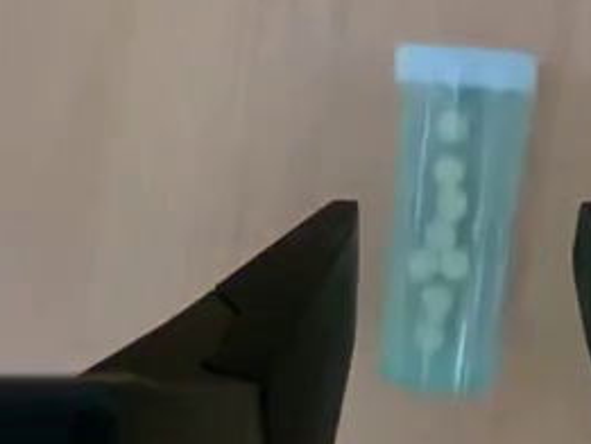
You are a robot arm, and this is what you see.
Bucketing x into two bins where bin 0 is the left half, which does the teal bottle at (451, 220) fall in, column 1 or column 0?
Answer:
column 1
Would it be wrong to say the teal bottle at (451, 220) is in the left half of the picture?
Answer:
yes
